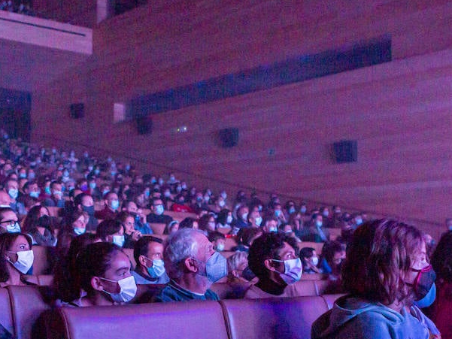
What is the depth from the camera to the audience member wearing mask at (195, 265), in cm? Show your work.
Edge pixels: (190, 228), (190, 301)
Physical size across the view ~ 27.0 cm
Size in the image = 301 - 228 = 73 px
Focal length ~ 660 px
Depth = focal length * physical size / size in the image = 660 * 27.0 / 73 = 244.1 cm
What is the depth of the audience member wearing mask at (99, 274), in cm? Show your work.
Edge pixels: (77, 279), (134, 279)
Physical size across the view ~ 19.9 cm
Size in the image = 134 - 77 = 57 px
Depth = focal length * physical size / size in the image = 660 * 19.9 / 57 = 230.4 cm
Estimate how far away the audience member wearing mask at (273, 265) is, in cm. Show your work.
Edge pixels: (273, 232), (273, 297)
Physical size across the view ~ 27.6 cm
Size in the image = 297 - 232 = 65 px
Depth = focal length * physical size / size in the image = 660 * 27.6 / 65 = 280.2 cm
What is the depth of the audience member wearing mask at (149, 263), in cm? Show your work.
Edge pixels: (151, 235), (151, 285)
Physical size across the view ~ 23.5 cm
Size in the image = 285 - 235 = 50 px
Depth = focal length * physical size / size in the image = 660 * 23.5 / 50 = 310.2 cm
